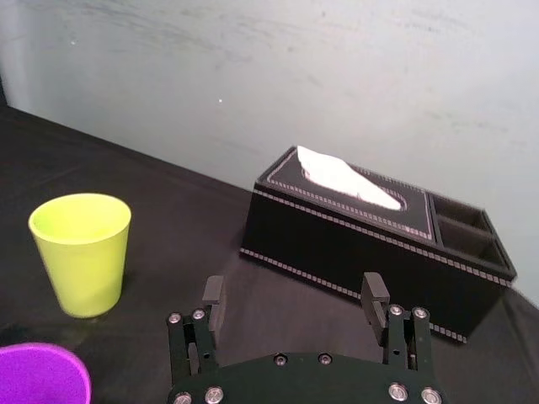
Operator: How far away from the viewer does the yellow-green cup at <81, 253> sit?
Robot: 218 millimeters
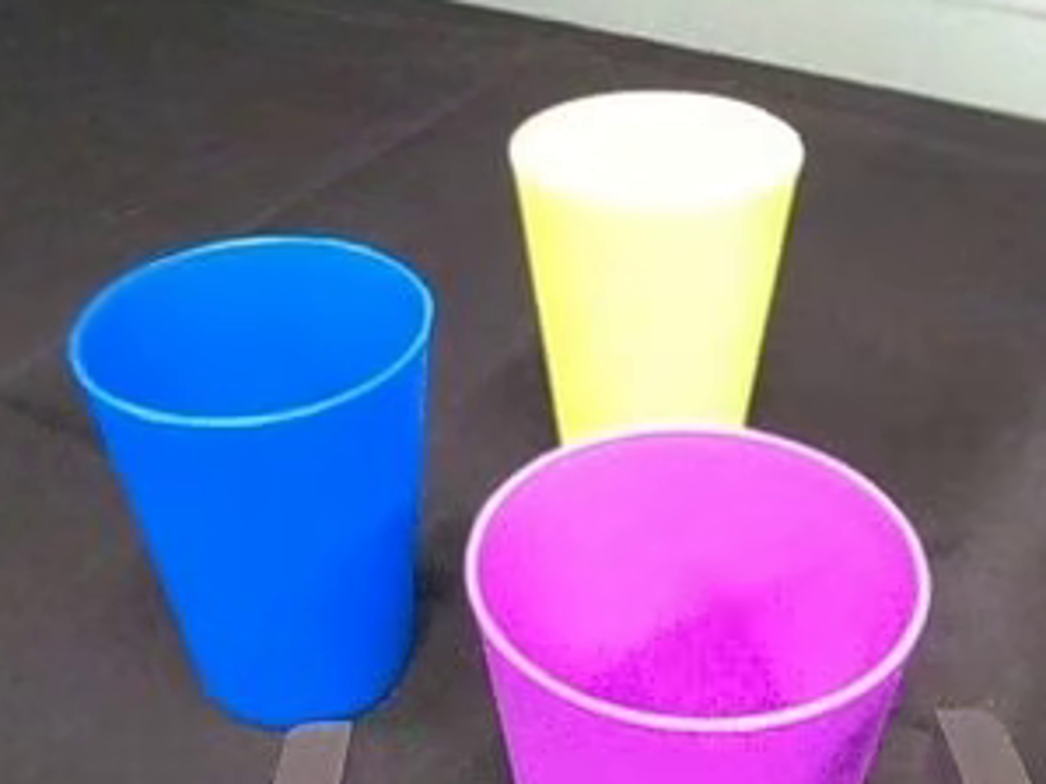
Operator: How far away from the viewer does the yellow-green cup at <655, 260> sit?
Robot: 284 millimeters
